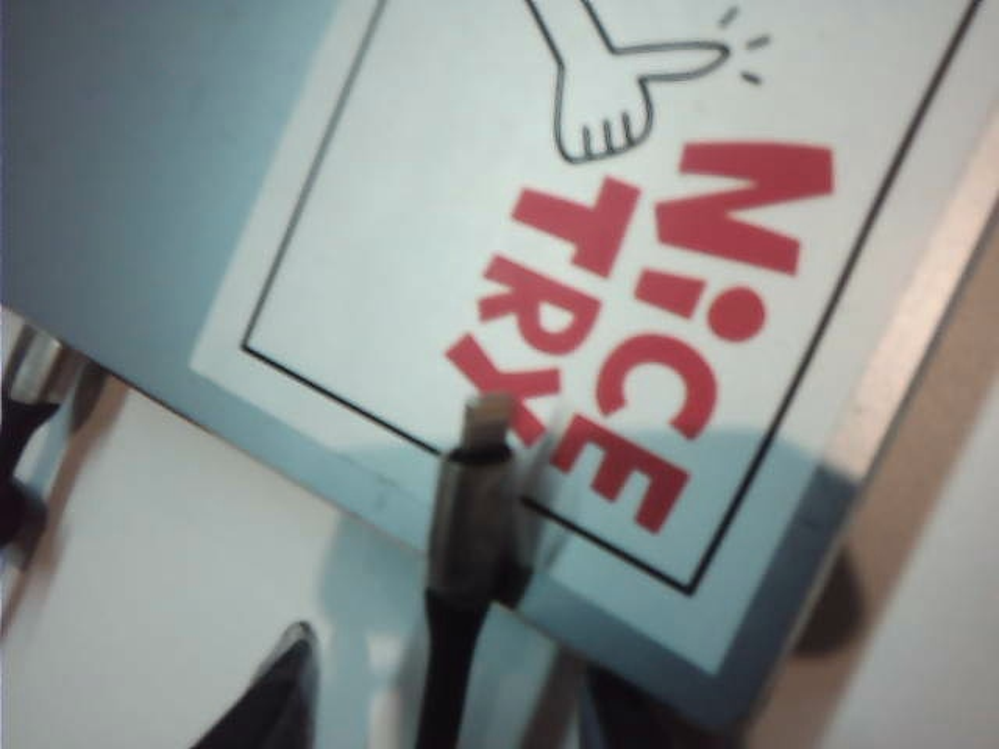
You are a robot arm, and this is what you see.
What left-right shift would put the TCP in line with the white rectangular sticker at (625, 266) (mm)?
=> Around 23mm right.
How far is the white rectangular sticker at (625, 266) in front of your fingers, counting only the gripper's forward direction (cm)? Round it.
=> Close to 2cm.
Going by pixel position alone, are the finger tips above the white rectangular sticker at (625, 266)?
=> No.
